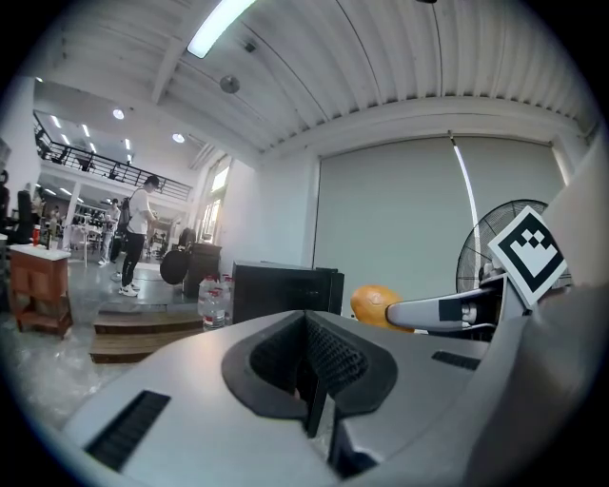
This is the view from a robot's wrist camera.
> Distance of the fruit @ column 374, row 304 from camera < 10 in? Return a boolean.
True
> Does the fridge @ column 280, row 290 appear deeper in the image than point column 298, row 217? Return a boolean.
False
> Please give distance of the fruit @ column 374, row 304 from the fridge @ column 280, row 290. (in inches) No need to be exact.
16 in
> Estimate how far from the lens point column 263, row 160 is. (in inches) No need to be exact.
96 in
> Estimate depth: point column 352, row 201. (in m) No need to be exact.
1.71 m
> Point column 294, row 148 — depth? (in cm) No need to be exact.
208 cm
